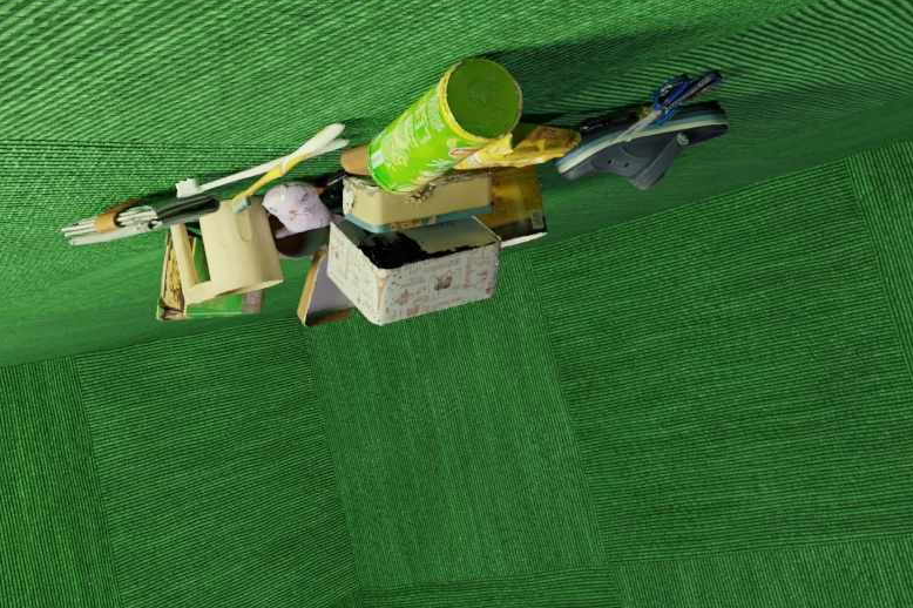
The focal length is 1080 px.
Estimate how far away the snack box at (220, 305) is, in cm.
135.4
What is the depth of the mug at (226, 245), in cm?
127.7
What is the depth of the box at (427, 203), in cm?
126.8
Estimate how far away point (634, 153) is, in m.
1.344
